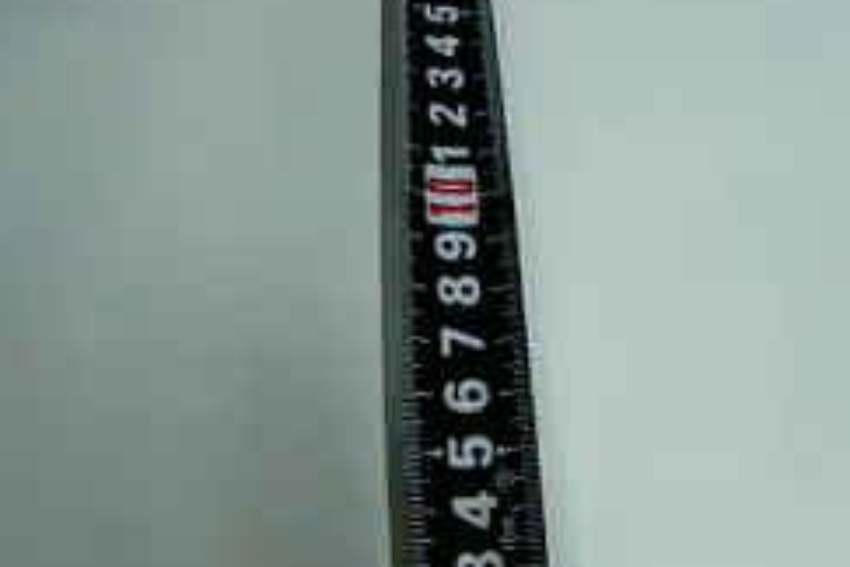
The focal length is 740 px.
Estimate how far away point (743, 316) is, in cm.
15.0
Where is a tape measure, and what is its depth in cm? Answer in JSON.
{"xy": [466, 456], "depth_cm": 12.2}
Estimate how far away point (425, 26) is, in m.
0.16
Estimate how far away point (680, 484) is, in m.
0.14
